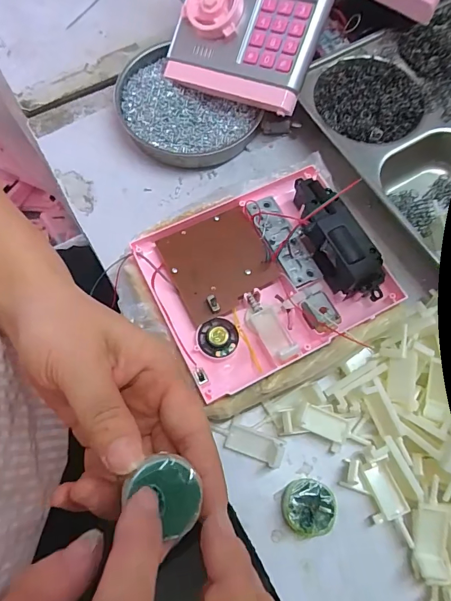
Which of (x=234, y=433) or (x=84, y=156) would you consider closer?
(x=234, y=433)

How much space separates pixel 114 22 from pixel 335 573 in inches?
21.07

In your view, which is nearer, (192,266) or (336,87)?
(192,266)

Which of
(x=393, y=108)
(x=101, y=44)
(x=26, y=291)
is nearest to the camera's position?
(x=26, y=291)

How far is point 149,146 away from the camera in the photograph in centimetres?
36.0

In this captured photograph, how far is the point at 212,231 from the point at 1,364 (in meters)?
0.169

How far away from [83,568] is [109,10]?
19.70 inches

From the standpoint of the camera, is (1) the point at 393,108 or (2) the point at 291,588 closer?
(2) the point at 291,588

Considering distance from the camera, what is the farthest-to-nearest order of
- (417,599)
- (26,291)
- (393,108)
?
(393,108) > (417,599) > (26,291)

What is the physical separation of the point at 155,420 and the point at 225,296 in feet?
0.366

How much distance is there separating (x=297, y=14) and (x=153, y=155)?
166 mm

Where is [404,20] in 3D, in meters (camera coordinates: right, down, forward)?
(0.164, -0.257, 0.367)

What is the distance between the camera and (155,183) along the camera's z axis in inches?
14.36

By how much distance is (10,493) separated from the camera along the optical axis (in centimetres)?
23.5

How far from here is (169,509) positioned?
16.3cm

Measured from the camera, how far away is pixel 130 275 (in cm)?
29.6

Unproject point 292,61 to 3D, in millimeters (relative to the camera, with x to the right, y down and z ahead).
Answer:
(56, -200, 335)

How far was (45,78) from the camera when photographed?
1.294ft

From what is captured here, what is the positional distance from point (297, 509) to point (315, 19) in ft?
1.231

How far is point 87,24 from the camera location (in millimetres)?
419

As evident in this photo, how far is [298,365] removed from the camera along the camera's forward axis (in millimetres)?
269

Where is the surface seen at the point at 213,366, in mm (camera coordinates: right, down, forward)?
(-8, 46, 281)

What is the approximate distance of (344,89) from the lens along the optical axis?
363 mm
